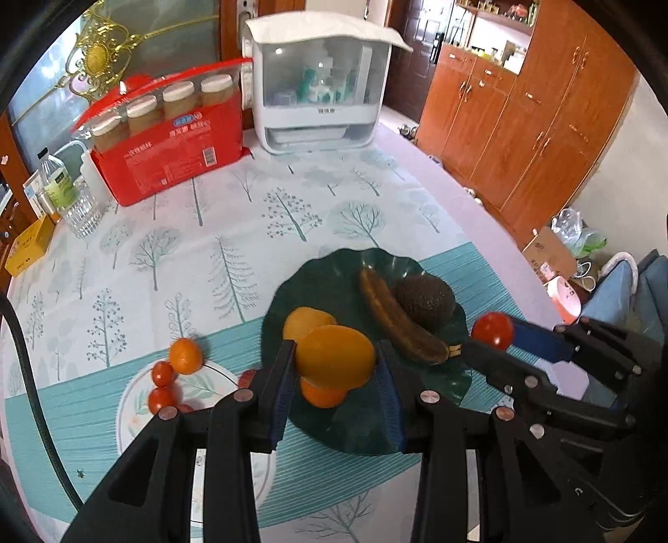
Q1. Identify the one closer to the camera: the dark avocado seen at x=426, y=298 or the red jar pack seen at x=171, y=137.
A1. Should be the dark avocado.

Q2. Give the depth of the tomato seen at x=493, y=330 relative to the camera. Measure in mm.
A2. Roughly 121 mm.

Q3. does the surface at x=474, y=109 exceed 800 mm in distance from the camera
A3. Yes

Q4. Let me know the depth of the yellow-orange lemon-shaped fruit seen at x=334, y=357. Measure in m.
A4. Roughly 0.106 m from the viewpoint.

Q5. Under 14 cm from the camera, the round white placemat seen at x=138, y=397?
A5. No

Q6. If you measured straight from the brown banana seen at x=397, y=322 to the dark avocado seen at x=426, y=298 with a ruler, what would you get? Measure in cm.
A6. ~4.2 cm

